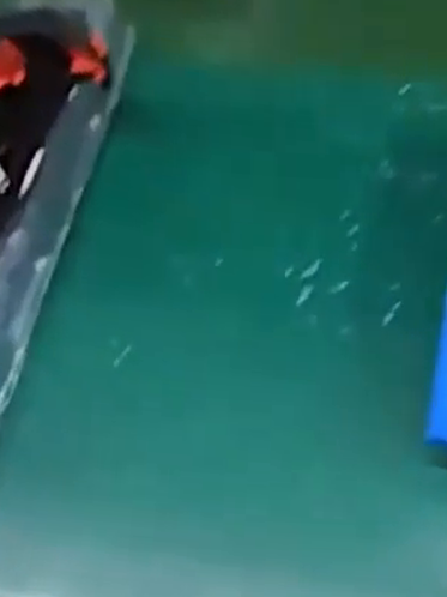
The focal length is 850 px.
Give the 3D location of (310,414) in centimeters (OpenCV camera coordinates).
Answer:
(4.3, 5.7, 41.9)

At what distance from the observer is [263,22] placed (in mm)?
577

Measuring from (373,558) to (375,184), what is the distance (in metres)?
0.208

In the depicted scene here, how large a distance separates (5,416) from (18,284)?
6.9 cm

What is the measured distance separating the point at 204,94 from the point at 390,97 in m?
0.112

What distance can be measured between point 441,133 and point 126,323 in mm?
203

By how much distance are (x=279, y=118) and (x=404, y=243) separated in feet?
0.383

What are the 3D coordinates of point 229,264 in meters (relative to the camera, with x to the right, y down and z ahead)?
(0.004, -0.018, 0.464)

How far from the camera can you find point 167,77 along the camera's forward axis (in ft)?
1.806

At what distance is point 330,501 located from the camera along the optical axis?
0.396 m

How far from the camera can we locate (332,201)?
1.555ft

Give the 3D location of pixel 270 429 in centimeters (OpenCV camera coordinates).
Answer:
(2.3, 6.5, 42.0)

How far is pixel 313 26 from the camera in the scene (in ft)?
1.880

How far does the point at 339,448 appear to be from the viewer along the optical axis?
1.334 ft

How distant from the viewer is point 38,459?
0.421m

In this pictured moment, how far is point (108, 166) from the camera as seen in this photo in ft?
1.655

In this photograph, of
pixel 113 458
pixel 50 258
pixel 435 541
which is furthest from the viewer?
pixel 50 258

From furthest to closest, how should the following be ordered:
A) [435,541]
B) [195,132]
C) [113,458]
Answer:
[195,132] > [113,458] > [435,541]

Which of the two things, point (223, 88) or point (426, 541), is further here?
point (223, 88)

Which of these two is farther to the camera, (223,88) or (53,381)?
(223,88)

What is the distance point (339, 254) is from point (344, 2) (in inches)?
8.33

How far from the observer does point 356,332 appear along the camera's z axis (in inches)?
16.86
